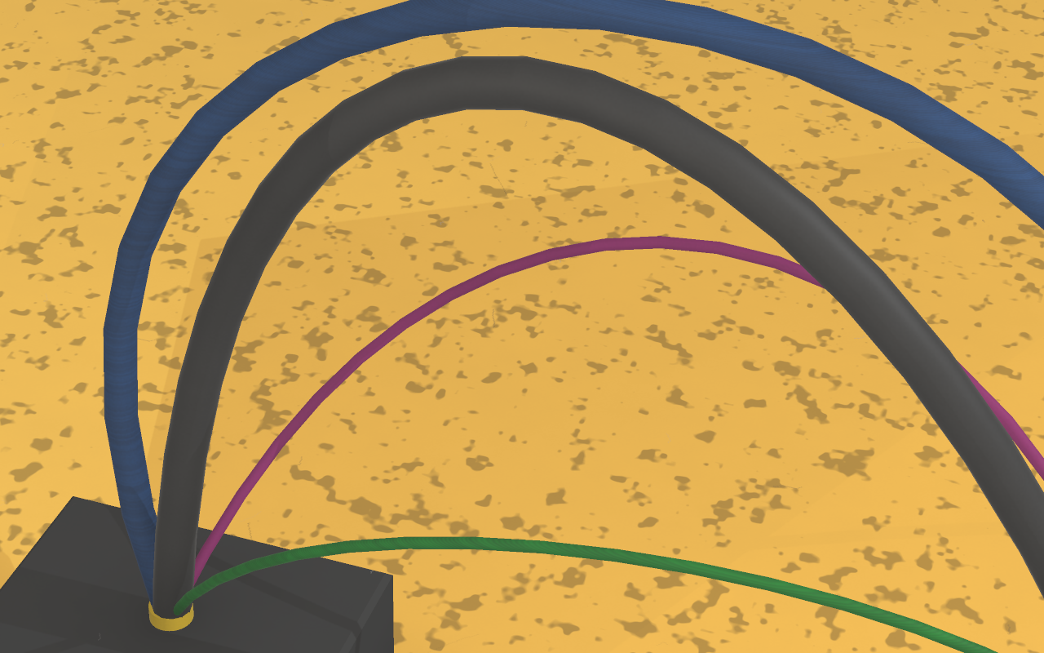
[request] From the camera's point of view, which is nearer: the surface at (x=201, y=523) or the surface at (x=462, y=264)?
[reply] The surface at (x=201, y=523).
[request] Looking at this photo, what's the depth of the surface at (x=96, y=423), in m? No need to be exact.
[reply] 0.92 m.
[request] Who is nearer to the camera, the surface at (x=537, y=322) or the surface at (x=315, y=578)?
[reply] The surface at (x=315, y=578).
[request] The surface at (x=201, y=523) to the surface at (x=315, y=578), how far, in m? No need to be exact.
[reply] 0.12 m.
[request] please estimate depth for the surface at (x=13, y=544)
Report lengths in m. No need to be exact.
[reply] 0.86 m.
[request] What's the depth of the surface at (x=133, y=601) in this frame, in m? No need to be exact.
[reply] 0.76 m.
